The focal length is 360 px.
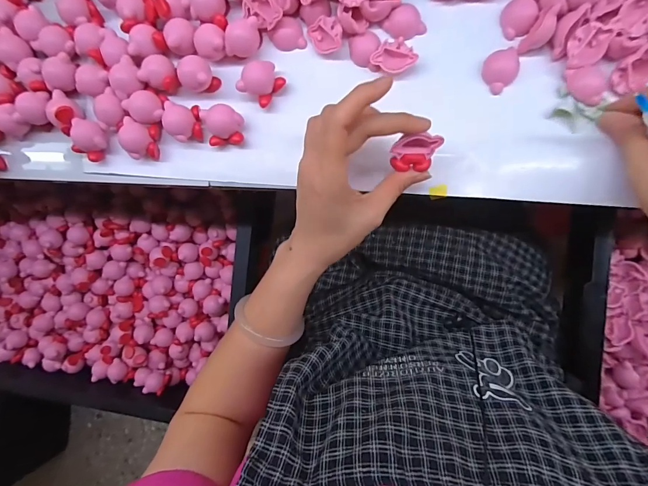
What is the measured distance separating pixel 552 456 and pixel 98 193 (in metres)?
0.648

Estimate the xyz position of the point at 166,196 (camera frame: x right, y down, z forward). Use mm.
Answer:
(-249, -73, 577)

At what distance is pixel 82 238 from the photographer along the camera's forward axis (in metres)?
0.546

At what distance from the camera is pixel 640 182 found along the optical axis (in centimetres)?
26.0

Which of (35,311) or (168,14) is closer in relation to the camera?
(168,14)

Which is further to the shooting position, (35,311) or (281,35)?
(35,311)

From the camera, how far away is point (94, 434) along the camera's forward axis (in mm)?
1263

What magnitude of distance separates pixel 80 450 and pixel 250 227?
132.1 centimetres

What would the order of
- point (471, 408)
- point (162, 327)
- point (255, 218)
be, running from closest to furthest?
point (471, 408) < point (255, 218) < point (162, 327)

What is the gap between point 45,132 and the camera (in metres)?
0.375

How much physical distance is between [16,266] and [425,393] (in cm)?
67.5

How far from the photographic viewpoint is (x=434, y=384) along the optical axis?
0.854 feet

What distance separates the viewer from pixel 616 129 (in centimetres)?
28.4

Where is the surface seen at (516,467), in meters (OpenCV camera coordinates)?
(0.112, 0.130, 0.211)

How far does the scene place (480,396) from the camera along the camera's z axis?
0.835 ft

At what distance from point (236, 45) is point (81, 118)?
0.553 feet

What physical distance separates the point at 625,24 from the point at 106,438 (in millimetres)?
1631

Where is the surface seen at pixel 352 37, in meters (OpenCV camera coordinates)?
(0.026, -0.181, 0.322)

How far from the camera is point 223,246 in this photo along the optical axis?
1.843 ft

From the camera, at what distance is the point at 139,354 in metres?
0.548

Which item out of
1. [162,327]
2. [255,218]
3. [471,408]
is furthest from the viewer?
[162,327]

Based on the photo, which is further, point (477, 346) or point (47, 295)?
point (47, 295)

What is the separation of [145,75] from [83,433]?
1.415m
